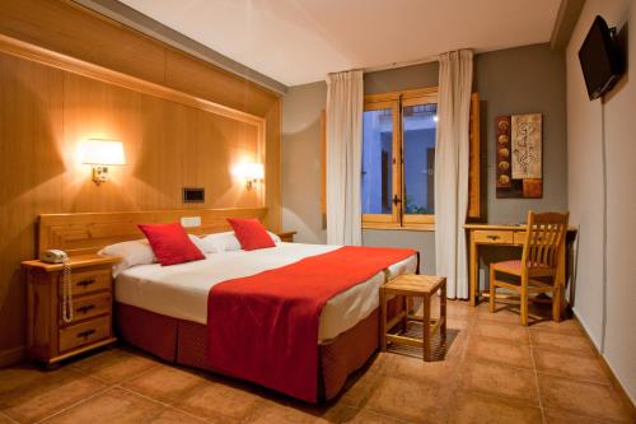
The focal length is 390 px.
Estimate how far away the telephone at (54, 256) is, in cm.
258.6
